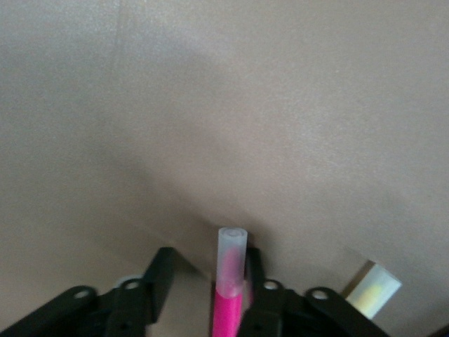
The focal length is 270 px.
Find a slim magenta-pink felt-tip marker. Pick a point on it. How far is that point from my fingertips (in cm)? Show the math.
Where the fingertips would meet: at (209, 274), depth ≈ 16.4 cm
Slim magenta-pink felt-tip marker: at (228, 295), depth ≈ 14.2 cm
Forward = object depth − fingertip depth = 14.2 − 16.4 = -2.2 cm
Right of the fingertips ≈ 1.1 cm
Down from the fingertips ≈ 0.3 cm
Total distance = √(forward² + right² + down²) = √((-2.2)² + 1.1² + 0.3²) = 2.5 cm
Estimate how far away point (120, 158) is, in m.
0.139
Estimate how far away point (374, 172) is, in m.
0.140
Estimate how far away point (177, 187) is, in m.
0.142
